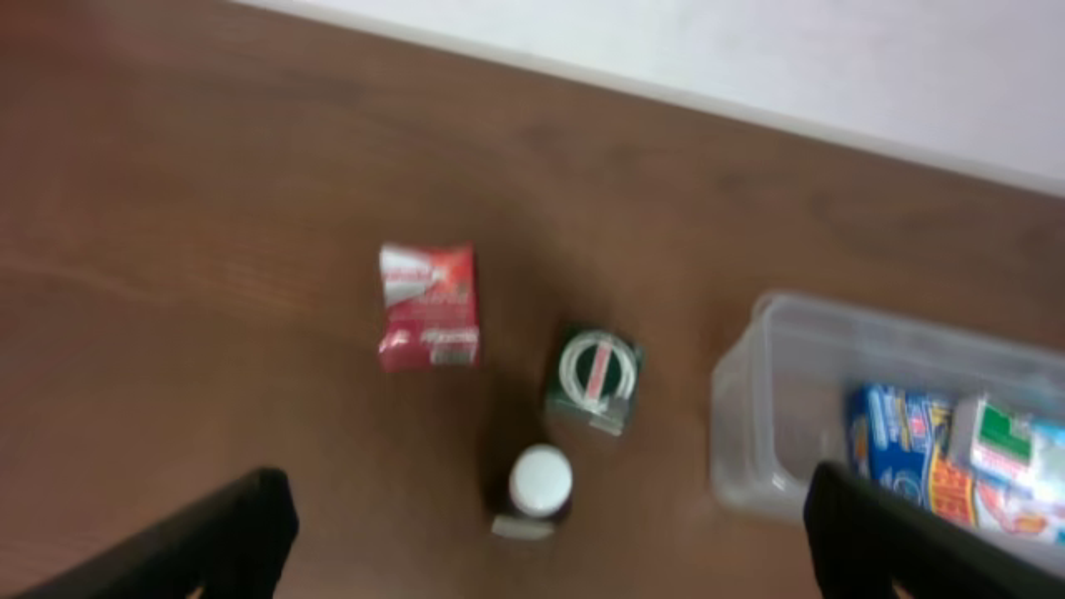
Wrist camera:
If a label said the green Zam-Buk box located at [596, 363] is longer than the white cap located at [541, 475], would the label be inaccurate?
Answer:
No.
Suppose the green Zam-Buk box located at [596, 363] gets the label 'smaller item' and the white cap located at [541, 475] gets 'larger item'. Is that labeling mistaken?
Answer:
Yes.
